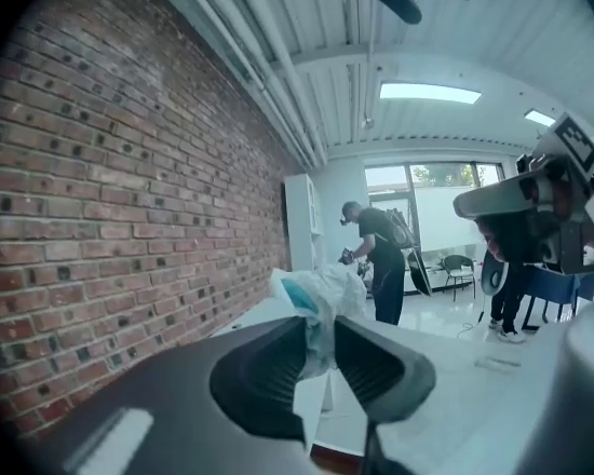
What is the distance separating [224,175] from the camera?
0.941m

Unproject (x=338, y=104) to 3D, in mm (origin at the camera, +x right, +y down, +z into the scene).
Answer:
(493, -1719, 1706)

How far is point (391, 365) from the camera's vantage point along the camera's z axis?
4.9 centimetres

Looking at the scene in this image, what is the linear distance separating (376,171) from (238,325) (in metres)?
3.273

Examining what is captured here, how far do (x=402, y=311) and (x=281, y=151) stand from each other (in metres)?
2.718

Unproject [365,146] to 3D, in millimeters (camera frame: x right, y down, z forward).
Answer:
(1209, -1664, 2565)

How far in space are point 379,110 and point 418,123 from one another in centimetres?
80.2

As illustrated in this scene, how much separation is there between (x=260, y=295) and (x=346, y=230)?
1.921 meters

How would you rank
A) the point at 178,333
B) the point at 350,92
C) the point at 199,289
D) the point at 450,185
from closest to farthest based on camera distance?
the point at 178,333 < the point at 199,289 < the point at 350,92 < the point at 450,185

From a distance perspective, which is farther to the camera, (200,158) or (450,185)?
(450,185)

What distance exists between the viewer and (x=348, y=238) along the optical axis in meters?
2.669

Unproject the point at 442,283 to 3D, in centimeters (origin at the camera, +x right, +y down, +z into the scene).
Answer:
(256.5, 83.8, 221.2)

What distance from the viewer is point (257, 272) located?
3.997 ft

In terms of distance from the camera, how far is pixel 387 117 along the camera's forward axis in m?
1.863

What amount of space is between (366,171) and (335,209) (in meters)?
1.086

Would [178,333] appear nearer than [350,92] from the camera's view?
Yes

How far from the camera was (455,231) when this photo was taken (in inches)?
92.81

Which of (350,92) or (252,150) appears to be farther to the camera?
(350,92)

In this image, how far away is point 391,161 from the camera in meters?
2.679

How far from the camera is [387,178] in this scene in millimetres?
2777

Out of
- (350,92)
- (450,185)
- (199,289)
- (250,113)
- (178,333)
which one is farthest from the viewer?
(450,185)

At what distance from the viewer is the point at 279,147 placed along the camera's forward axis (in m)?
1.817

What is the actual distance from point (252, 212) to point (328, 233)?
1.773m
